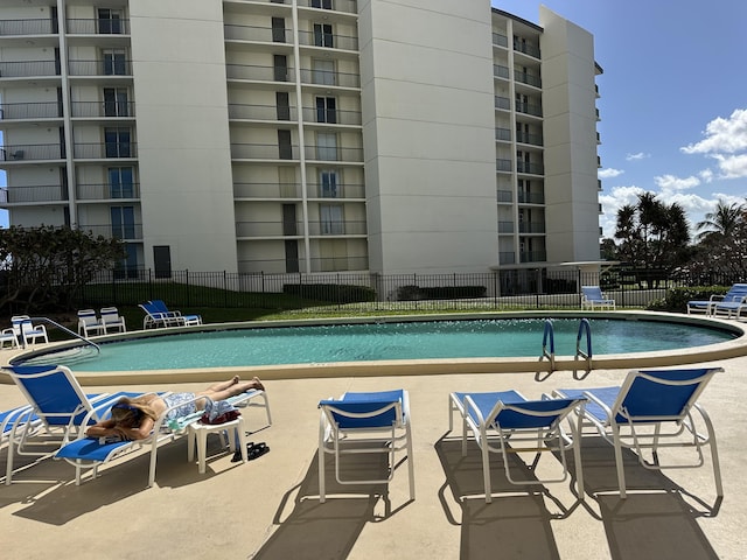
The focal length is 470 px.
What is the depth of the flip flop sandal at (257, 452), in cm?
426.2
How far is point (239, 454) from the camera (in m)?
4.152
